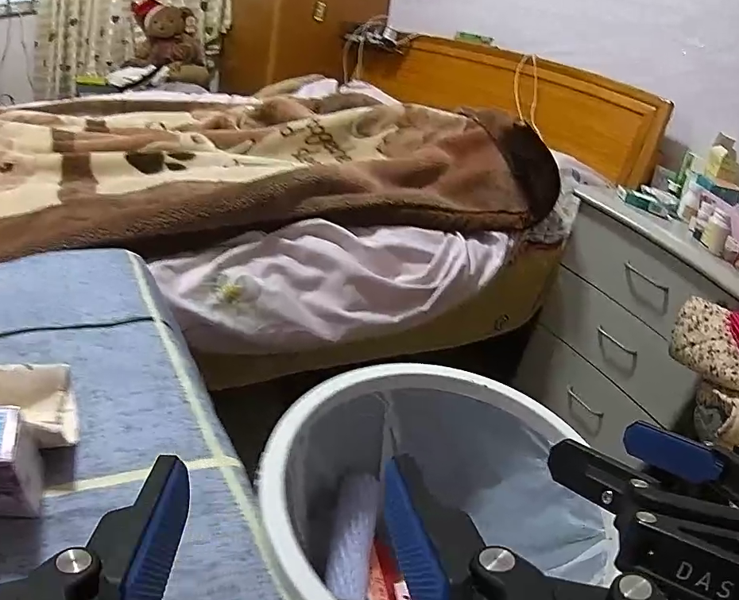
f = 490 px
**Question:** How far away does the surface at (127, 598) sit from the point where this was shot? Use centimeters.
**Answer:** 6.0 centimeters

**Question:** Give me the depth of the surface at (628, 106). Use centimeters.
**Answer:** 107.7 centimeters

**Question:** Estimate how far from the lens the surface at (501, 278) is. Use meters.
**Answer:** 0.884 meters

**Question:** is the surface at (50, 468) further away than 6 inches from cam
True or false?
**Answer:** true

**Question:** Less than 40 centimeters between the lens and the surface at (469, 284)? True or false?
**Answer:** false

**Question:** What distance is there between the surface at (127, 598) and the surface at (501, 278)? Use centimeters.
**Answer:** 87.6 centimeters

